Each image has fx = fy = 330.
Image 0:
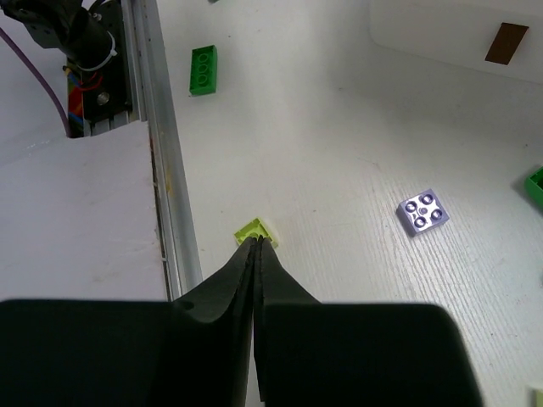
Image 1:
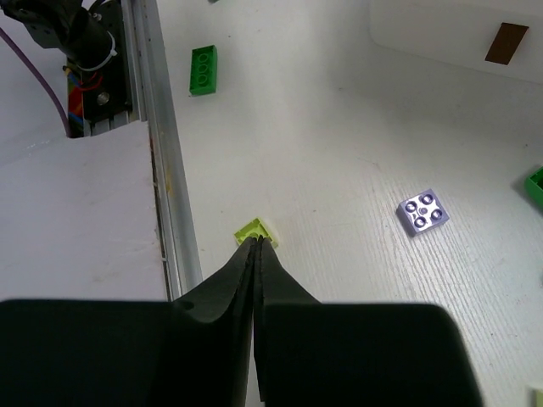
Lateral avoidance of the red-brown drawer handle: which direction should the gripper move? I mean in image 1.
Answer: left
